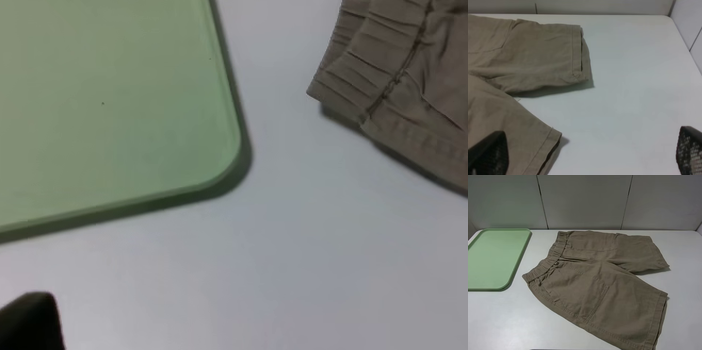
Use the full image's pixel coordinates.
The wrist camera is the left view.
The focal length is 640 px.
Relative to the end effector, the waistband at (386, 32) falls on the right.
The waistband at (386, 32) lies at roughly forty-four centimetres from the camera.
